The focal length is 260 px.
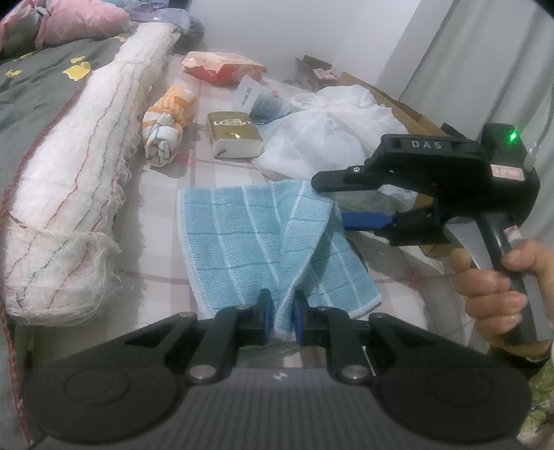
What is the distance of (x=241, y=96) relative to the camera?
14.36 inches

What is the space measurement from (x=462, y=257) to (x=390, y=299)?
84 millimetres

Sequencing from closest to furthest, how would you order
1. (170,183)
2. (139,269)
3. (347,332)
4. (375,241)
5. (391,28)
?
(347,332)
(139,269)
(170,183)
(375,241)
(391,28)

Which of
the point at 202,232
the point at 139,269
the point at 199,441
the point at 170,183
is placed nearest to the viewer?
the point at 199,441

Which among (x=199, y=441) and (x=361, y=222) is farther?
(x=361, y=222)

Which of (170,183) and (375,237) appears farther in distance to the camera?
(375,237)

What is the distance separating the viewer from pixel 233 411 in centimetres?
4.5

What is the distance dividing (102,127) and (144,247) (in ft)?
0.329

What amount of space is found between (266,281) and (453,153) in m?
0.153

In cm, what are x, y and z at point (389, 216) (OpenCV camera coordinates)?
(10.7, -1.8, 23.8)

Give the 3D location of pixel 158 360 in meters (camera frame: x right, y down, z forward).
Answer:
(-0.034, 0.035, 0.059)

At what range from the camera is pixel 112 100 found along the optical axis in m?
0.173

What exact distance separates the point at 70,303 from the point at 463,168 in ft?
0.779

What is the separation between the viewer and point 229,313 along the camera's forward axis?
0.097 m

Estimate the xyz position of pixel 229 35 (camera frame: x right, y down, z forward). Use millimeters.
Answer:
(-378, -1480, 1456)

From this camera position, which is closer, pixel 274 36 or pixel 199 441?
pixel 199 441

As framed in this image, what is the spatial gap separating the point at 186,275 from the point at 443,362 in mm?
154

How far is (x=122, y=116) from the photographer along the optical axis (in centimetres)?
17.8

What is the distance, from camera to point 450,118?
1.268 m

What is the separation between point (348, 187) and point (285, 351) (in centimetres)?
12.9

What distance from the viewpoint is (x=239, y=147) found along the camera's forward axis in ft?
0.894

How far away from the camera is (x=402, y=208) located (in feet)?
0.899

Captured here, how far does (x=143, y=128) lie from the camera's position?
0.677 feet
